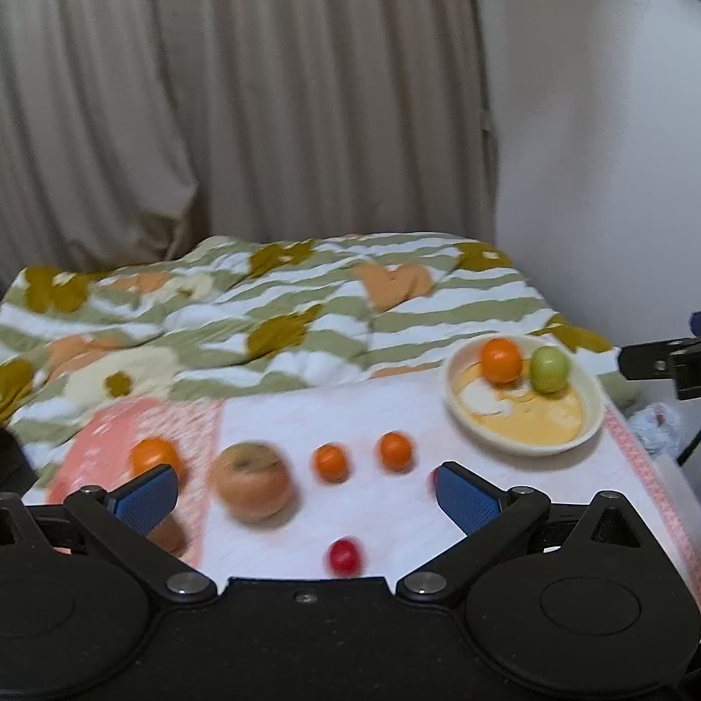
Depth comparison between the pink-and-white cloth and the red tomato: which is farther?
=> The pink-and-white cloth.
Please tell me the depth of the cream bowl as seen from the camera.
=> 356 mm.
how far away is the cream bowl @ (589, 426) from the large brownish fruit @ (253, 480)
=> 350 mm.
At what distance from the camera does the large brownish fruit @ (253, 480) appear?
=> 321 mm.
depth from camera for the green fruit @ (549, 369)
=> 402 mm.
